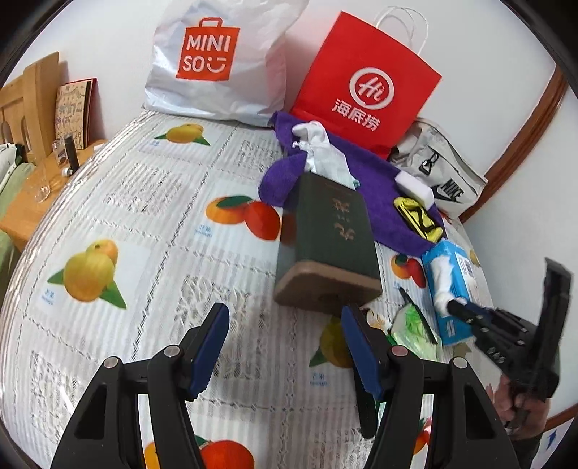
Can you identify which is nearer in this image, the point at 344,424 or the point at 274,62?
the point at 344,424

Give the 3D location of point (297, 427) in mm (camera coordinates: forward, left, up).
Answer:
(137, -9, -143)

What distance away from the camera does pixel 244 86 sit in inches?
10.17

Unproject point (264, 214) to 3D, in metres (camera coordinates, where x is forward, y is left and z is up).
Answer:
(0.244, 0.023, 0.040)

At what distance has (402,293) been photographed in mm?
260

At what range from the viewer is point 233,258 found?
0.20m

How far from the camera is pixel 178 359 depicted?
0.225ft

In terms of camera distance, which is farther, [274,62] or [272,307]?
[274,62]

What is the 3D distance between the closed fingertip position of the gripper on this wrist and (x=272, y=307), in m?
0.06

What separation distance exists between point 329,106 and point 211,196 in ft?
0.94

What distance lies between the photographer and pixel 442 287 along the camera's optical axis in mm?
242

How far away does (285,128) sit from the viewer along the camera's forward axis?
0.32 m

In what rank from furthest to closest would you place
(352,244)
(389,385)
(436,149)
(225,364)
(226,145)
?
(436,149), (226,145), (352,244), (225,364), (389,385)

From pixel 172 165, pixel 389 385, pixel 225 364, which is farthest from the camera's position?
pixel 172 165

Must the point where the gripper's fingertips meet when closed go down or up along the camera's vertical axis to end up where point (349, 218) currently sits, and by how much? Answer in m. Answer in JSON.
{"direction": "up", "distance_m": 0.064}

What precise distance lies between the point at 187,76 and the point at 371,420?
18.85 inches

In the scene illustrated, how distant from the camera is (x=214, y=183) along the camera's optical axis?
243 millimetres

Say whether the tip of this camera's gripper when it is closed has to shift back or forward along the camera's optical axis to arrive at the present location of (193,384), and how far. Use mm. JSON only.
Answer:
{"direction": "back", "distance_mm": 67}

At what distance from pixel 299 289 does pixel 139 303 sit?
0.425ft

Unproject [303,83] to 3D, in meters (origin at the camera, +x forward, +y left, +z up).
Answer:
(0.321, -0.032, 0.306)

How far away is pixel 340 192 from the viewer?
0.703ft

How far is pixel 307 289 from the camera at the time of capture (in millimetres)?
169

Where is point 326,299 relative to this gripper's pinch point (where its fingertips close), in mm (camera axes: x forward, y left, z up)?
(51, -34, -6)

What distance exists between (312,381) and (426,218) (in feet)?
1.18

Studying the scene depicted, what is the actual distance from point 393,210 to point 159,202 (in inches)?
14.31

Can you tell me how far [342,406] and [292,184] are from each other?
228mm

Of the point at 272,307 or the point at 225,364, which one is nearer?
the point at 225,364
